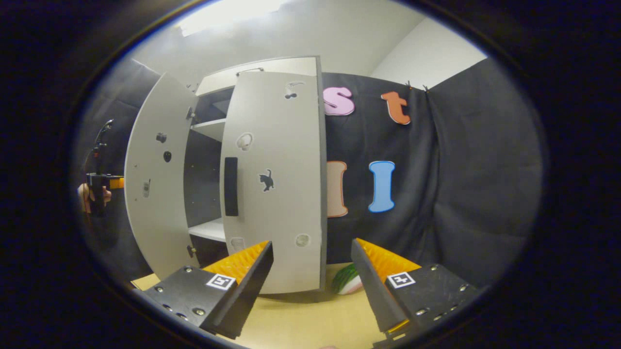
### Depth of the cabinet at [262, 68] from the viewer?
442 mm.

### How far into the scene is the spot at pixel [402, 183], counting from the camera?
819 mm.

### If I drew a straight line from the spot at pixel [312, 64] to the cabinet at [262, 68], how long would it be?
195 mm.

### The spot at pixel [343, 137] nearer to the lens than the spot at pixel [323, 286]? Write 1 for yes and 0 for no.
0

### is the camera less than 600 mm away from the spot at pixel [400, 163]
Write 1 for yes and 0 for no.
0

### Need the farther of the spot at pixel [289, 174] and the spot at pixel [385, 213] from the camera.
The spot at pixel [385, 213].

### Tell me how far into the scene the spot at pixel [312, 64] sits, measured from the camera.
444 mm.

